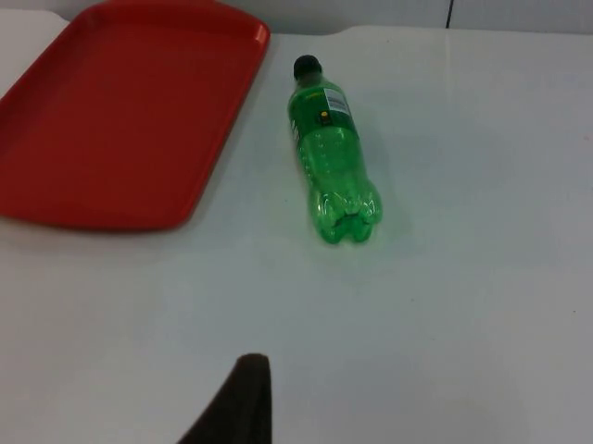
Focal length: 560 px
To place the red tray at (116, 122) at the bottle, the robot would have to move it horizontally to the right in the image.
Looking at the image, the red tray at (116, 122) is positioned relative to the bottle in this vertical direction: up.
